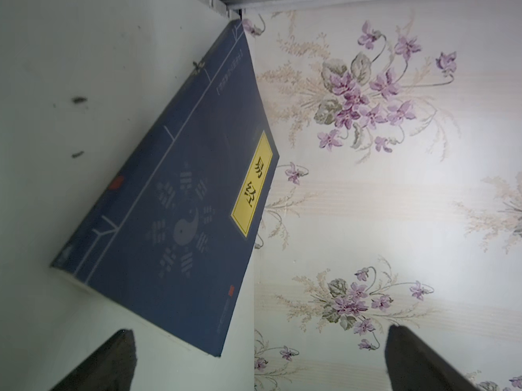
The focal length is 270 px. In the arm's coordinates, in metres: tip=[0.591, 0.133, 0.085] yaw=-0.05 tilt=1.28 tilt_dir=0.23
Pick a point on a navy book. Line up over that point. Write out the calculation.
Navy book: pixel (158, 248)
Spot straight below the gripper: (130, 309)
Offset right in the image ≈ 0.019 m
Offset up in the image ≈ 0.018 m
Image right, in the arm's axes = (cos(yaw), sin(yaw)) = (cos(-0.05), sin(-0.05)) = (0.999, -0.050)
Image up, in the arm's axes = (-sin(yaw), cos(yaw)) = (0.050, 0.999)
Move = offset right · image right + offset up · image up = 0.019 · (0.999, -0.050) + 0.018 · (0.050, 0.999) = (0.020, 0.017) m
New position = tip + move = (0.591, 0.133) + (0.020, 0.017) = (0.611, 0.150) m
Distance to move = √(0.020² + 0.017²) = 0.026 m
Lined up before moving (within 0.02 m)? 0.026 ≥ 0.02, so no
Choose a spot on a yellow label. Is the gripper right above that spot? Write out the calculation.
Yellow label: pixel (248, 198)
Spot straight below the gripper: (130, 309)
Offset right in the image ≈ 0.122 m
Offset up in the image ≈ 0.017 m
Image right, in the arm's axes = (cos(yaw), sin(yaw)) = (cos(-0.05), sin(-0.05)) = (0.999, -0.050)
Image up, in the arm's axes = (-sin(yaw), cos(yaw)) = (0.050, 0.999)
Move = offset right · image right + offset up · image up = 0.122 · (0.999, -0.050) + 0.017 · (0.050, 0.999) = (0.123, 0.011) m
New position = tip + move = (0.591, 0.133) + (0.123, 0.011) = (0.714, 0.144) m
Distance to move = √(0.123² + 0.011²) = 0.123 m
Lined up (within 0.02 m)? 0.123 ≥ 0.02, so no
